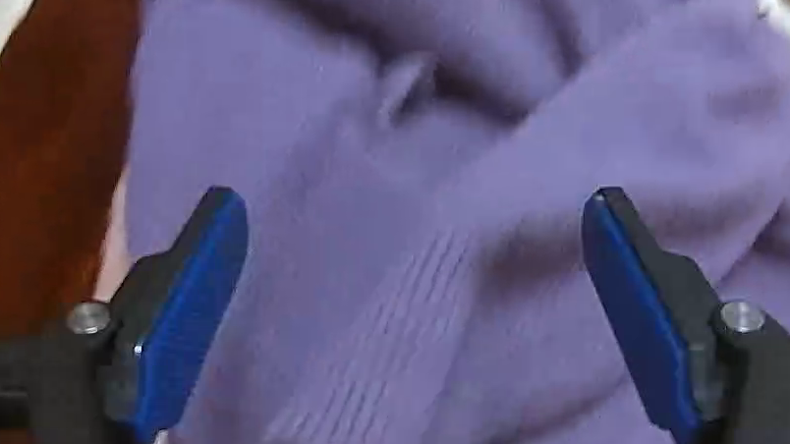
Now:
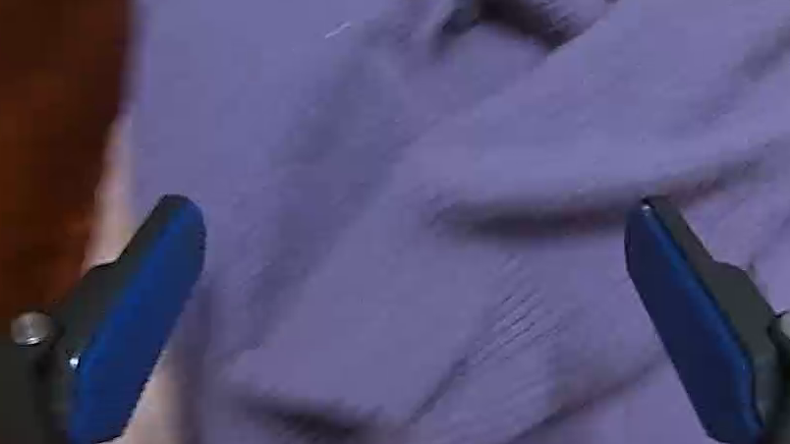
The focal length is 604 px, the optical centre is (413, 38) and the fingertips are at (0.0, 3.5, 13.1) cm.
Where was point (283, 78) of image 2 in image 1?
[261, 152]
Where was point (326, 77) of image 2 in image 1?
[303, 147]
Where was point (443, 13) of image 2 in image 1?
[404, 89]
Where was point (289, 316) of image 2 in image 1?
[262, 362]
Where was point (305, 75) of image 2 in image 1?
[283, 145]
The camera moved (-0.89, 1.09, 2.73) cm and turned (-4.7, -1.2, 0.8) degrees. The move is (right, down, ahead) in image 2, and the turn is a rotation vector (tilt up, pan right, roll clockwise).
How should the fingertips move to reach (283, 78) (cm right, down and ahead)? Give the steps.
In image 1: (261, 152)
Lens distortion: too large to triangulate
Depth: about 16.8 cm
Right of the camera = (x - centre x) * depth / focal length = (283 - 413) * 16.8 / 604 = -3.6 cm
Down from the camera = (y - centre y) * depth / focal length = (78 - 38) * 16.8 / 604 = 1.1 cm
From the fingertips = (right, down, depth) - fingertips = (-3.6, 1.1, 16.8) - (0.0, 3.5, 13.1) = (-3.6, -2.4, 3.7) cm
If I closed now, would that point be between the fingertips? no
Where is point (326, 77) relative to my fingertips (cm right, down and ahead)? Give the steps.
In image 1: (303, 147)
Lens distortion: too large to triangulate
Depth: about 17.1 cm
Right of the camera = (x - centre x) * depth / focal length = (326 - 413) * 17.1 / 604 = -2.5 cm
Down from the camera = (y - centre y) * depth / focal length = (77 - 38) * 17.1 / 604 = 1.1 cm
From the fingertips = (right, down, depth) - fingertips = (-2.5, 1.1, 17.1) - (0.0, 3.5, 13.1) = (-2.5, -2.4, 4.0) cm
If I closed now, would that point be between the fingertips? no
